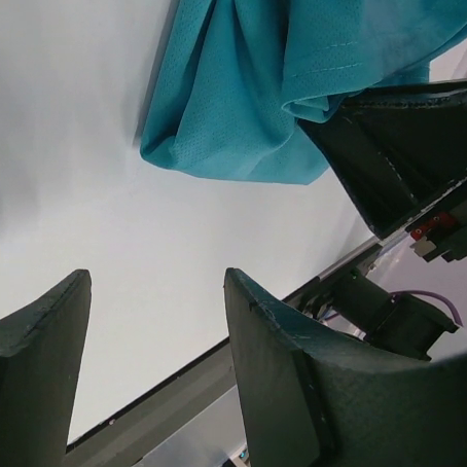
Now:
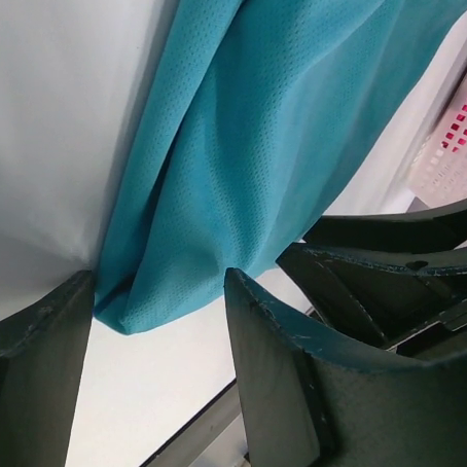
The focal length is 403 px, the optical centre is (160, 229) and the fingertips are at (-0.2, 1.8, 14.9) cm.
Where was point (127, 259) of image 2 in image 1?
[177, 101]
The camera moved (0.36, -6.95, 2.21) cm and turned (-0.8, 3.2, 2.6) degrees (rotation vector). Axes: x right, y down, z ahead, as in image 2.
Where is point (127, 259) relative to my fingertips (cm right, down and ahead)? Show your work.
Same point in image 1: (177, 101)
Lens distortion: small
Without the rotation = (177, 101) rotated by (0.8, -3.2, -2.6) degrees = (149, 95)
Disparity in y = 95 - 259 = -164 px
Pixels from centre = 95 - 229 = -134 px
Depth = (focal length * move down - pixels from centre * move ahead) / disparity = (403 * (-6.95) - (-134) * 2.21) / (-164) = (-2800.85 - (-296.14)) / (-164) = -2504.71 / (-164) = 15.3 cm
Right of the camera = (x - centre x) * depth / focal length = (127 - 160) * 15.3 / 403 = -1.3 cm
Down from the camera = (y - centre y) * depth / focal length = (259 - 229) * 15.3 / 403 = 1.1 cm
From the fingertips = (right, down, depth) - fingertips = (-1.3, 1.1, 15.3) - (-0.2, 1.8, 14.9) = (-1.1, -0.7, 0.4) cm
Would closing now pinch that exact spot? maybe
